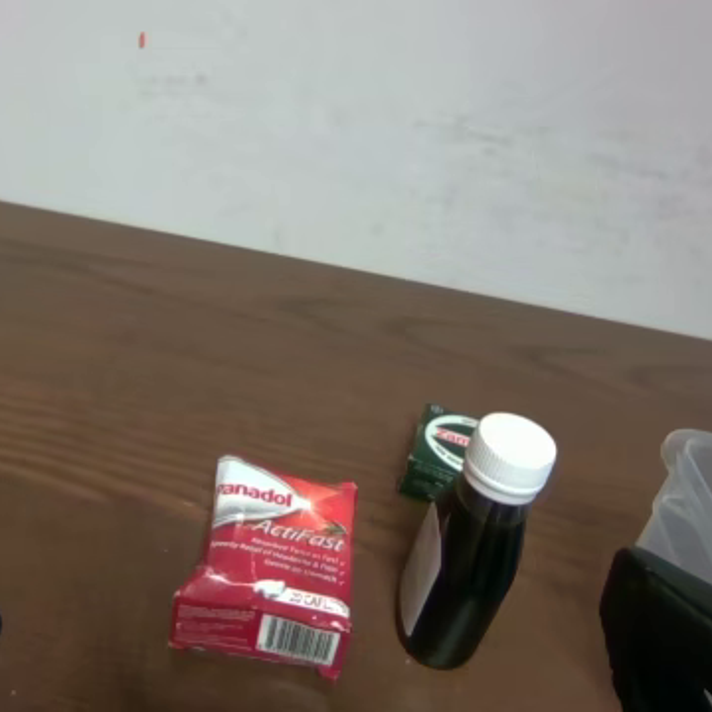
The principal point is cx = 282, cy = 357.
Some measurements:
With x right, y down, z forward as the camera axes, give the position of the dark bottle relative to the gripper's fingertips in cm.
(6.9, 3.9, 14.5)
